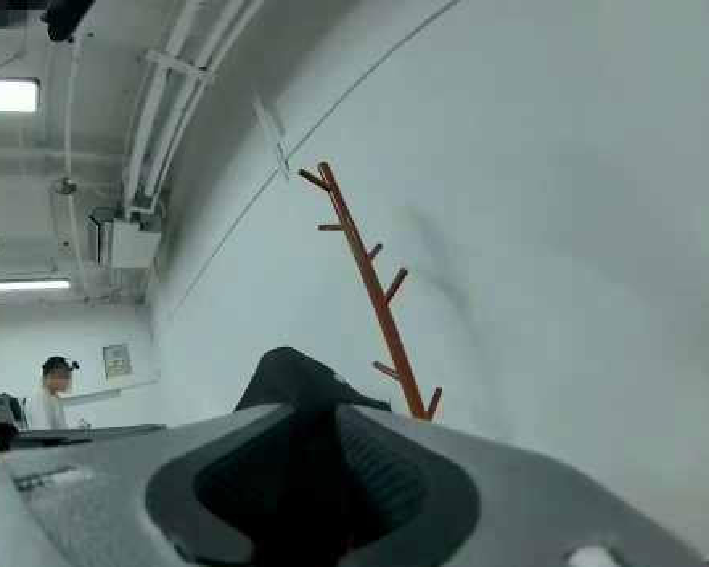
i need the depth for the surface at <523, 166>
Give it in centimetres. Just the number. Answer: 55.0
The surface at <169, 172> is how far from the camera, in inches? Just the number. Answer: 84.4
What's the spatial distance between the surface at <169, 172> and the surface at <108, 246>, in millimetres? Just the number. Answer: 1122
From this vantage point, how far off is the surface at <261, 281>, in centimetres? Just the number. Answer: 123.1
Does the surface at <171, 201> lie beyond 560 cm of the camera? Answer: No.
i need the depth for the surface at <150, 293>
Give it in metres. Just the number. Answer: 3.166
